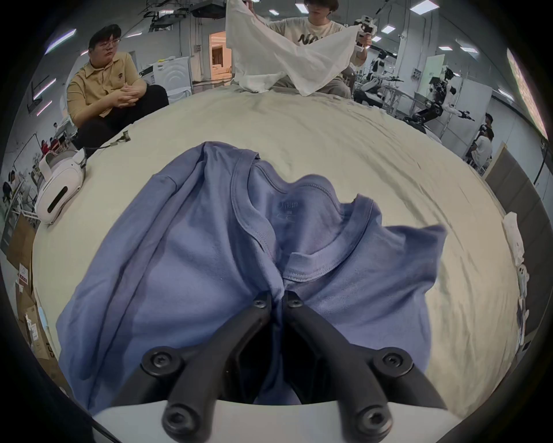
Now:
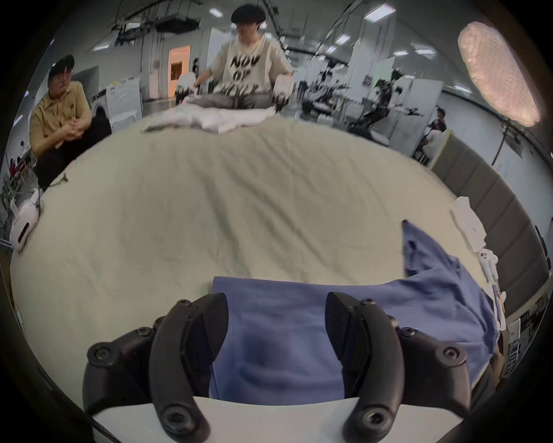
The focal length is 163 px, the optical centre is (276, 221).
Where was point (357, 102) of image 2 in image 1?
[409, 97]
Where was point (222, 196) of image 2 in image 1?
[397, 185]
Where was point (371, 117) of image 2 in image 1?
[425, 114]
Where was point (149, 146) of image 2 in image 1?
[258, 112]
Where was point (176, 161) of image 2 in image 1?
[317, 134]
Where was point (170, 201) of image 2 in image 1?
[353, 178]
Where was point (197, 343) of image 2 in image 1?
on the gripper
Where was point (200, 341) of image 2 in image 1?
on the gripper
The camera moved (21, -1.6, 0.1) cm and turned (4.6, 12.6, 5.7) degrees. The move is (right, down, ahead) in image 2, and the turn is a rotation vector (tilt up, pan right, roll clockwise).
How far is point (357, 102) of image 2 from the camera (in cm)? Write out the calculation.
In image 1: (409, 97)
Lens distortion: too large to triangulate
Depth ≈ 290.0 cm
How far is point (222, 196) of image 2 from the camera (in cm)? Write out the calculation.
In image 1: (397, 185)
Lens distortion: too large to triangulate
Depth ≈ 23.5 cm
